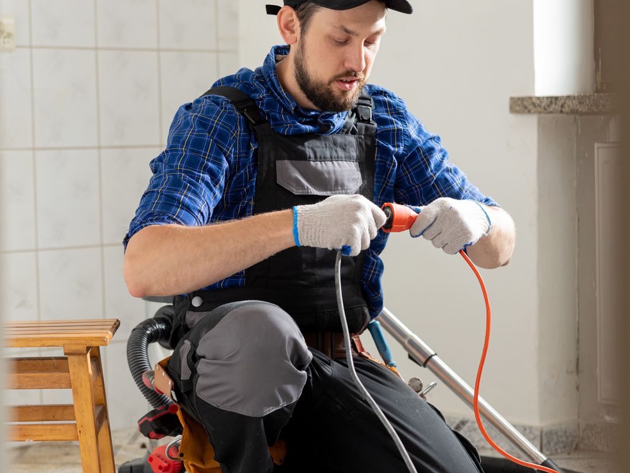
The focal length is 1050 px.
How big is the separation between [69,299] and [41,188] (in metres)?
0.32

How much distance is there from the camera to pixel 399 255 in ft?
9.52

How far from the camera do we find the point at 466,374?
2.74 meters

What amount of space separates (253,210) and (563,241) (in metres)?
1.05

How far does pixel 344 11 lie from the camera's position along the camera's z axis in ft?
6.18

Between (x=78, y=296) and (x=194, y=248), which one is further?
(x=78, y=296)

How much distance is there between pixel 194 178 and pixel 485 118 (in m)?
1.11

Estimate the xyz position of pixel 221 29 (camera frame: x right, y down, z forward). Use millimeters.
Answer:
(-279, -620, 3177)

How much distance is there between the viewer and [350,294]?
1.98 m

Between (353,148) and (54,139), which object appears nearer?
(353,148)

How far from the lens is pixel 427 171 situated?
6.74 ft

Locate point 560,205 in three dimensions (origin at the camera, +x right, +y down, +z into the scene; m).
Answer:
(0.62, -0.08, 2.64)

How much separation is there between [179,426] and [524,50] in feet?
4.19

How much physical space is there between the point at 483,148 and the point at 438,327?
49 centimetres

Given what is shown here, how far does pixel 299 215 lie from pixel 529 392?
118 cm

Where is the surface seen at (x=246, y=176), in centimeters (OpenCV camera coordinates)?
(-12, -11, 190)

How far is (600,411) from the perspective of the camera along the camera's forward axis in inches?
75.7

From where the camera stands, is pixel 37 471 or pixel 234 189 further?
pixel 37 471

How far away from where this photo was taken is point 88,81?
297cm

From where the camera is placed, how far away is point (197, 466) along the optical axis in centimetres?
188

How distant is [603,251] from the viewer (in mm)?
2525
